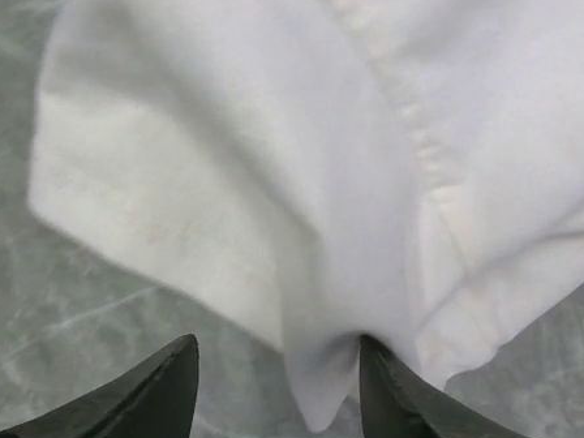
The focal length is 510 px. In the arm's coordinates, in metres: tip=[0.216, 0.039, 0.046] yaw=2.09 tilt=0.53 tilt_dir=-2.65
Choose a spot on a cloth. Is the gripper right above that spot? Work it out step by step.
Cloth: pixel (398, 158)
Going straight down, the gripper lands at: (278, 311)
Error right in the picture ≈ 0.038 m
Error up in the picture ≈ 0.051 m
Picture right, in the arm's axes = (cos(yaw), sin(yaw)) = (cos(2.09), sin(2.09)) = (-0.496, 0.868)
Picture up, in the arm's axes = (-sin(yaw), cos(yaw)) = (-0.868, -0.496)
Move = error right × picture right + error up × picture up = 0.038 × (-0.496, 0.868) + 0.051 × (-0.868, -0.496) = (-0.063, 0.008) m
Target = tip + move = (0.216, 0.039) + (-0.063, 0.008) = (0.153, 0.047) m
Distance to move = √((-0.063)² + 0.008²) = 0.064 m
Lined up (within 0.02 m)? 0.064 ≥ 0.02, so no
